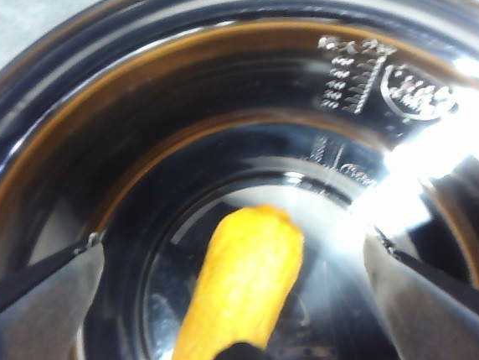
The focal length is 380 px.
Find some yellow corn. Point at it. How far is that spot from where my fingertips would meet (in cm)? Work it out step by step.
Where the fingertips would meet: pixel (235, 244), depth ≈ 13.4 cm
Yellow corn: pixel (246, 283), depth ≈ 14.9 cm
Ahead = object depth − fingertip depth = 14.9 − 13.4 = 1.5 cm
Right of the fingertips ≈ 0.4 cm
Down from the fingertips ≈ 1.8 cm
Distance = √(ahead² + right² + down²) = √(1.5² + 0.4² + 1.8²) = 2.4 cm
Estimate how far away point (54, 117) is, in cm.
14.4
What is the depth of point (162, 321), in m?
0.197
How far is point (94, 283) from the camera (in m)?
0.108
